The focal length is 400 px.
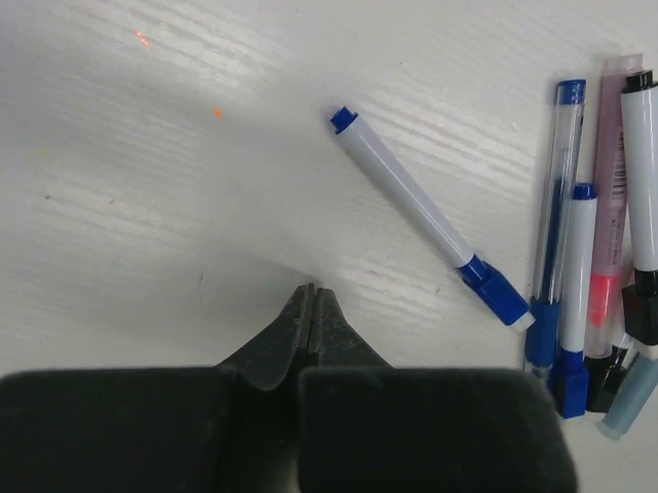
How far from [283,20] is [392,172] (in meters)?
0.059

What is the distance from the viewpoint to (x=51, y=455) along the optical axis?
1.20 inches

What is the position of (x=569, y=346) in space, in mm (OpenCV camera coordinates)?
(100, 40, 169)

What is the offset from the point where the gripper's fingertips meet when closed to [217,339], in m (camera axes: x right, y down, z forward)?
(-0.038, 0.017, 0.004)

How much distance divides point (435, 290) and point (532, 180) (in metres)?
0.055

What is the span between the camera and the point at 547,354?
0.550ft

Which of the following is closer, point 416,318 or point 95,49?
point 95,49

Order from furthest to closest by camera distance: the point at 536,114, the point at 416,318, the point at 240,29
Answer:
the point at 416,318 → the point at 536,114 → the point at 240,29

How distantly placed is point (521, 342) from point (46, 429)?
0.179 m

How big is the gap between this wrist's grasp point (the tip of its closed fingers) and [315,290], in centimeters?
0.2

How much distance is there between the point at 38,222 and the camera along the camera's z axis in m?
0.130

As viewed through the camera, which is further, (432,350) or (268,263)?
(432,350)

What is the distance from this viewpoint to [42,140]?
0.402 feet

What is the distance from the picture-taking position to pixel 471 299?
0.536ft

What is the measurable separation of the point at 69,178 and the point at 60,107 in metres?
0.021

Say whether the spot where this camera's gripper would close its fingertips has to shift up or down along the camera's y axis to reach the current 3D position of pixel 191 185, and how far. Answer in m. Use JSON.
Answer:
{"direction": "up", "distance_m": 0.038}

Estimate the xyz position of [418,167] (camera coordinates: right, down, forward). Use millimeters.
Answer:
(31, -30, 142)

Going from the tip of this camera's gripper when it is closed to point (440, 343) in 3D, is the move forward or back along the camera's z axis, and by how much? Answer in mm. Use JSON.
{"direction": "forward", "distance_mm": 19}

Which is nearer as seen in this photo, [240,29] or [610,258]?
[240,29]

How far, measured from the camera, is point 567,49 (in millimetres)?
136

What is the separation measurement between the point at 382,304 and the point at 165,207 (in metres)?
0.087

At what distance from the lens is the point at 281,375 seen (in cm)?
7.2

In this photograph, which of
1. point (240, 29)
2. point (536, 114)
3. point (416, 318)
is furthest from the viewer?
point (416, 318)

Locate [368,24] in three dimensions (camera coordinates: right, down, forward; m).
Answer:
(0.011, -0.071, 0.125)

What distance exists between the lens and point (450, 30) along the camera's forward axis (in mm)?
129

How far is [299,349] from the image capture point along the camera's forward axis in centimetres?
8.8

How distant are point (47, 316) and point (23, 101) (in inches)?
2.84
